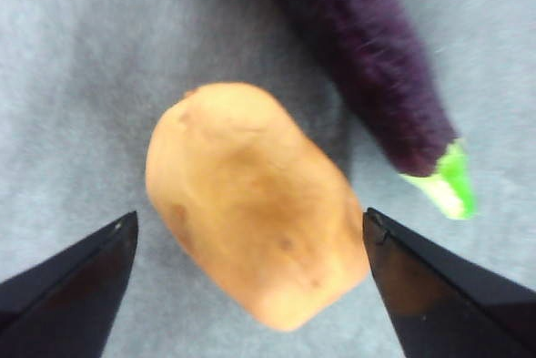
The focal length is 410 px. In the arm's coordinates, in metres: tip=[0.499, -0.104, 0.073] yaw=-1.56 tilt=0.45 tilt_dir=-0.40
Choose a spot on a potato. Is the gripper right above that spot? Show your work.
Potato: pixel (253, 203)
Where the gripper would land: (251, 223)
Error right in the picture: about 0.000 m
Error up in the picture: about 0.006 m
Picture right, in the arm's axes = (cos(yaw), sin(yaw)) = (cos(-1.56), sin(-1.56)) = (0.011, -1.000)
Picture up, in the arm's axes = (-sin(yaw), cos(yaw)) = (1.000, 0.011)
Move = error right * picture right + error up * picture up = 0.000 * (0.011, -1.000) + 0.006 * (1.000, 0.011) = (0.006, 0.000) m
Target = tip + move = (0.499, -0.104) + (0.006, 0.000) = (0.505, -0.104) m
Length of the move = sqrt(0.006^2 + 0.000^2) = 0.006 m
Lined up (within 0.02 m)? 0.006 < 0.02, so yes
